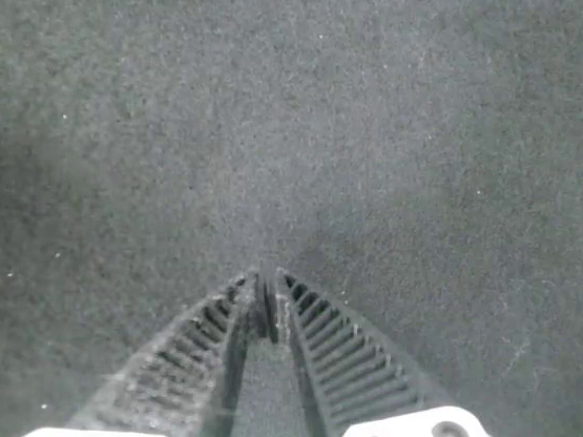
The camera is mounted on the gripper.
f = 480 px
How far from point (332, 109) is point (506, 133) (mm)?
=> 57 mm
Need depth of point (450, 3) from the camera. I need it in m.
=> 0.156 m
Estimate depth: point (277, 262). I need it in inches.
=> 5.9 in
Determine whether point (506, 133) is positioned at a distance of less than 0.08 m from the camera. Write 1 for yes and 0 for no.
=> 0
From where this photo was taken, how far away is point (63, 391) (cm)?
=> 14.4 cm
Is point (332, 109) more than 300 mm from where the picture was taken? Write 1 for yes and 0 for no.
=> 0
